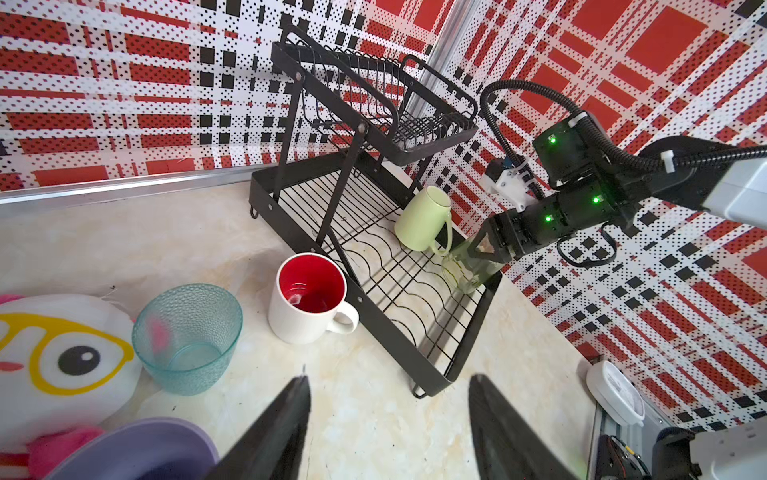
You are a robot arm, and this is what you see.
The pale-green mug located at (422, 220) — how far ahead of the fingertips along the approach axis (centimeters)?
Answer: Moving straight along its axis, the tool tip reaches the level of the pale-green mug located at (422, 220) after 39.9 cm.
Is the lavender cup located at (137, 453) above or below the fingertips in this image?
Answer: In the image, the lavender cup located at (137, 453) is below the fingertips.
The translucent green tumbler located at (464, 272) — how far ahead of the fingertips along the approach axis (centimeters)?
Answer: Moving straight along its axis, the tool tip reaches the level of the translucent green tumbler located at (464, 272) after 36.7 cm.
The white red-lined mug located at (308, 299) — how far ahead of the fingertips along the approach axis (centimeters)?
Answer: Moving straight along its axis, the tool tip reaches the level of the white red-lined mug located at (308, 299) after 24.7 cm.
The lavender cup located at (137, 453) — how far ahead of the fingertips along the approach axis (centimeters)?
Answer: Moving straight along its axis, the tool tip reaches the level of the lavender cup located at (137, 453) after 3.6 cm.
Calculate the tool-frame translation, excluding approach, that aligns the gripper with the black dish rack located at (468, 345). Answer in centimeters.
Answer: Aligning the claw with the black dish rack located at (468, 345) in the gripper's frame takes 12.1 cm right and 22.7 cm down.
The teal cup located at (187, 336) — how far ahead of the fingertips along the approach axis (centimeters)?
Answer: Moving straight along its axis, the tool tip reaches the level of the teal cup located at (187, 336) after 15.3 cm.
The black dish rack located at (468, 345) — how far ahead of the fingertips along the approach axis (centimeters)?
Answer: Moving straight along its axis, the tool tip reaches the level of the black dish rack located at (468, 345) after 22.7 cm.
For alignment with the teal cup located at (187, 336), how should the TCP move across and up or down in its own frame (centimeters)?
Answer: In the gripper frame, pointing the fingers straight at the teal cup located at (187, 336) calls for a shift of 21.9 cm left and 13.4 cm down.
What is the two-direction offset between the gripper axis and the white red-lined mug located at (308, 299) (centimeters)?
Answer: The alignment correction needed for the white red-lined mug located at (308, 299) in the end effector's frame is 11.4 cm left and 16.2 cm down.
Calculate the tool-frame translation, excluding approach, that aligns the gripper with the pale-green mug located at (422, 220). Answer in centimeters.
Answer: To center the pale-green mug located at (422, 220) on the tool axis, the gripper moves 6.4 cm right and 11.2 cm down.
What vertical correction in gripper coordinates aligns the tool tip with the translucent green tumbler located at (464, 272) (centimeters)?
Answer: The up/down move of the end effector in its own frame that lines it up with the translucent green tumbler located at (464, 272) is 20.0 cm down.
